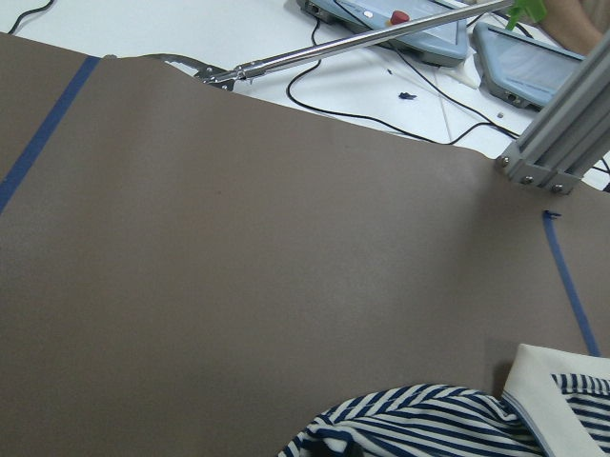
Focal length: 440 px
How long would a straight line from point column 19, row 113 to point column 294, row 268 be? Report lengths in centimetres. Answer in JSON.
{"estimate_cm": 22}

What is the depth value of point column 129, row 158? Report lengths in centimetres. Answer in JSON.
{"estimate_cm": 30}

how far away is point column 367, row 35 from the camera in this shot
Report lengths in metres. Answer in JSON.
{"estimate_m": 0.63}

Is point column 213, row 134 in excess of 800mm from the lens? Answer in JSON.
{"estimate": false}

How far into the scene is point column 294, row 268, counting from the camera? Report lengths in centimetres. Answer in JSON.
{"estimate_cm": 28}

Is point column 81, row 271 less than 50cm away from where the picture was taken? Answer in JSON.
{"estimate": true}

